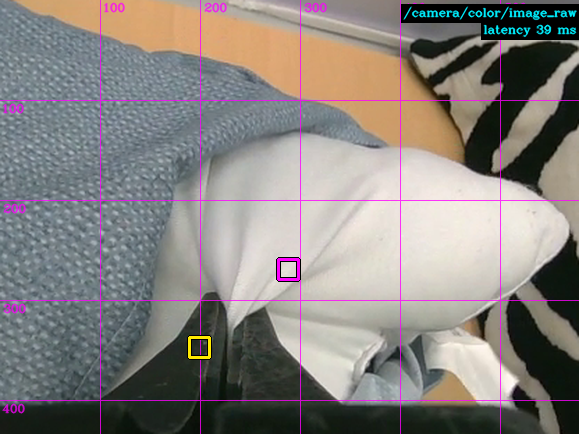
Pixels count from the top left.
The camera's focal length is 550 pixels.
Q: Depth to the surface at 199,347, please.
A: 103 millimetres.
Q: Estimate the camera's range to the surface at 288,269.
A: 149 millimetres.
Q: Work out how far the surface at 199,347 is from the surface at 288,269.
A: 50 millimetres.
